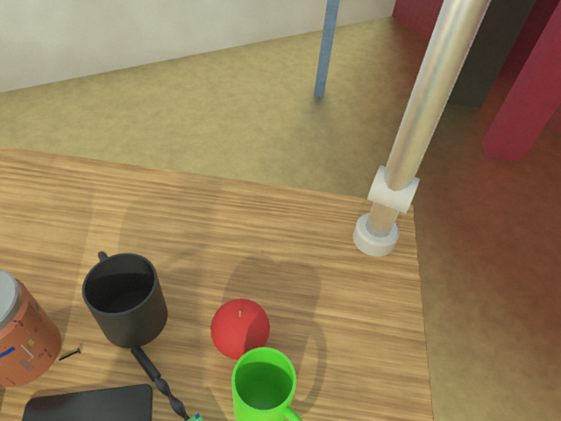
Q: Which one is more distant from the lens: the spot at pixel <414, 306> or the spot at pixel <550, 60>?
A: The spot at pixel <550, 60>.
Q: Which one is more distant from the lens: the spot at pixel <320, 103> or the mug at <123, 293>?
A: The spot at pixel <320, 103>.
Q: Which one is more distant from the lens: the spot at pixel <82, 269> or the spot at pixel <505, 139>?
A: The spot at pixel <505, 139>.
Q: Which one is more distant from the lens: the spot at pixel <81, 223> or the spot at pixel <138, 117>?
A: The spot at pixel <138, 117>.
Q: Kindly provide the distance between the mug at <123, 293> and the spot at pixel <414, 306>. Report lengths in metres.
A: 0.41 m.
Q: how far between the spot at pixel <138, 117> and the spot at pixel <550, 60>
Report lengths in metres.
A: 2.02 m.
